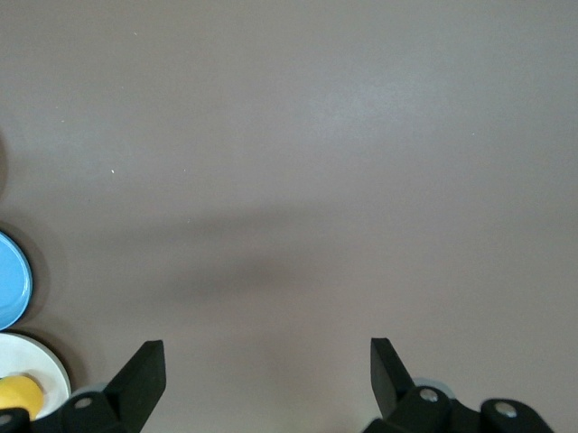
Question: what depth is the table at <266, 353> at
In centimetres, please.
Answer: 60cm

Question: In terms of distance to the camera, which is greater: the surface at <426, 412> or the lemon at <20, 397>?
Answer: the lemon at <20, 397>

Question: Tell me how far into the scene the surface at <331, 81> sits, measured from the camera. In centimetres, please.
Answer: 51cm

Question: From where this photo was taken, how far away is the surface at <547, 265> in centimetres?
Answer: 55cm

Question: Tell me how far it is between the table at <266, 353> and the surface at <426, 412>. In centimetres, please.
Answer: 54cm

Question: How far into the scene is the surface at <209, 229>, counting from the camera in centimetres?
Answer: 57cm

Question: Let me know the depth of the surface at <417, 183>. In centimetres, please.
Answer: 53cm

Question: Please report the distance between the lens and the surface at <93, 201>. In centimetres, please.
Answer: 57cm

